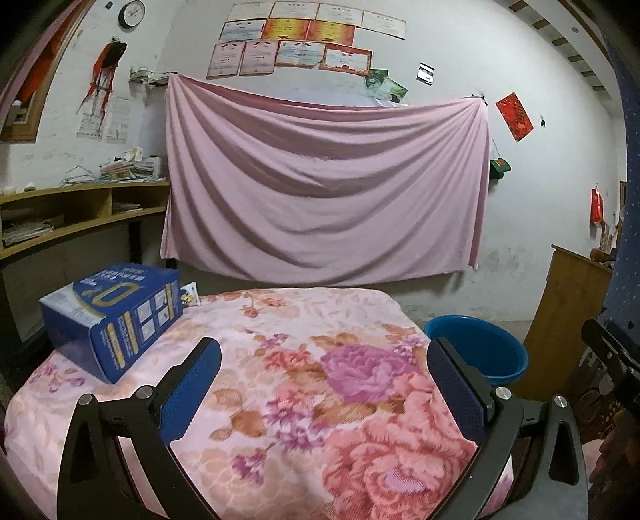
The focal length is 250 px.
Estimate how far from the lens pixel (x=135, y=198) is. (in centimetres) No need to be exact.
91 centimetres
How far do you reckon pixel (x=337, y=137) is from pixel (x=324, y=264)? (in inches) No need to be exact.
25 inches
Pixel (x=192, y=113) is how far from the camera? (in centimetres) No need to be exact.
95 centimetres
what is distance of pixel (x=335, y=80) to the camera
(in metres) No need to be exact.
1.03 metres
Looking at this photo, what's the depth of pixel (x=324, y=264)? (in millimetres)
1234 millimetres
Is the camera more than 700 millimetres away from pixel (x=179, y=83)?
Yep
